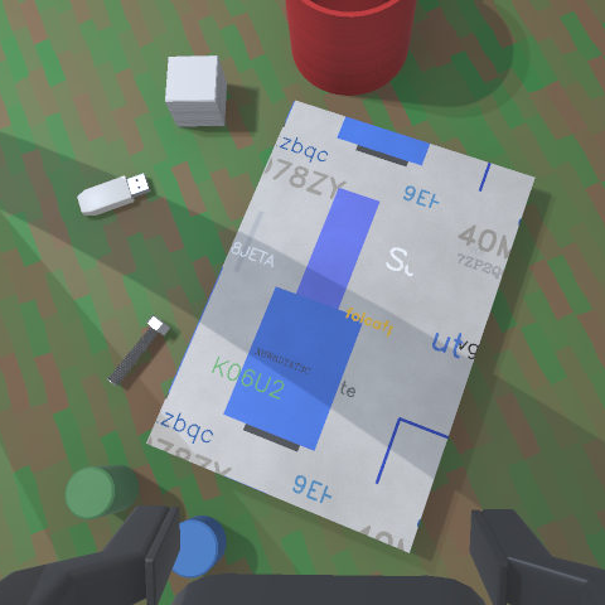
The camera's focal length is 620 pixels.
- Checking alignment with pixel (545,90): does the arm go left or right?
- Right
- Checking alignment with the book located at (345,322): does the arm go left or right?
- Right
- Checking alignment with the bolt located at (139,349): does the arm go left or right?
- Left
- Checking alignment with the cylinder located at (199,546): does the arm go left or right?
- Left
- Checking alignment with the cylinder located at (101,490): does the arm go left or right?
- Left
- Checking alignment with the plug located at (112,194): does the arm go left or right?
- Left
